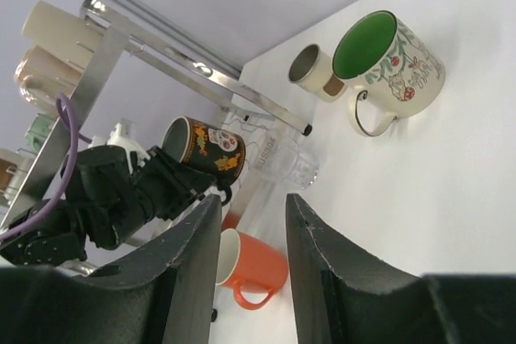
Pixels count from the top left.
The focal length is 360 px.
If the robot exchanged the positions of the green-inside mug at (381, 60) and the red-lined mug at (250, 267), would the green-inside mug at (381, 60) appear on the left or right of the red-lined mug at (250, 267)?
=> left
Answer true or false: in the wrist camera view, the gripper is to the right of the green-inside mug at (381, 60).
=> false
